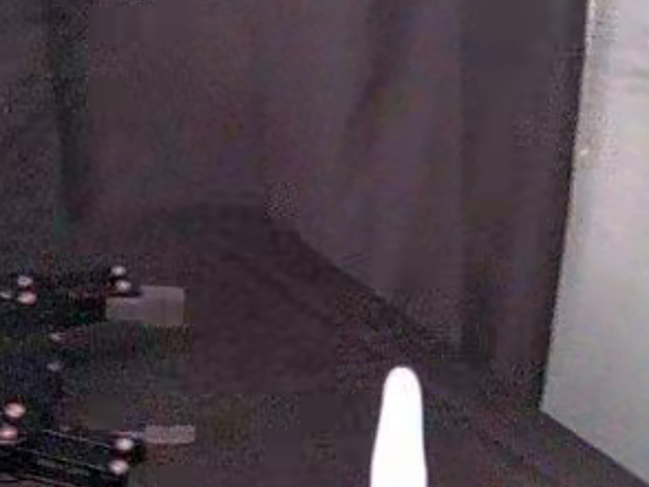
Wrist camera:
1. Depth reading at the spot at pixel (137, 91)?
789 mm
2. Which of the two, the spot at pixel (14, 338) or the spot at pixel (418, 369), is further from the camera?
the spot at pixel (418, 369)
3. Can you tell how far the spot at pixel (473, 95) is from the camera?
847 mm
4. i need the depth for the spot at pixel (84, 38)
750 mm
